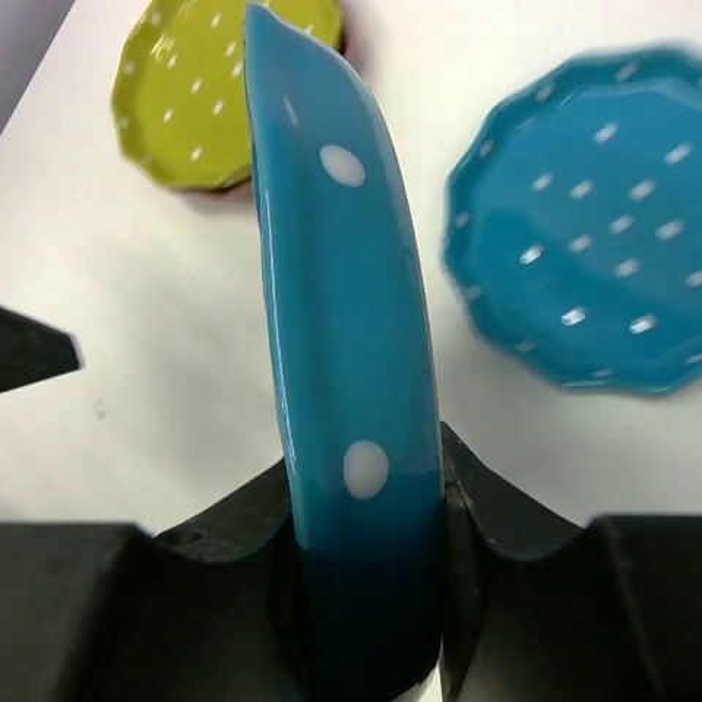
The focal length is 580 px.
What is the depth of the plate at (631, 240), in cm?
32.3
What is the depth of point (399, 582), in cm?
8.4
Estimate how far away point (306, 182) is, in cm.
8.6
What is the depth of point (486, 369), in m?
0.342
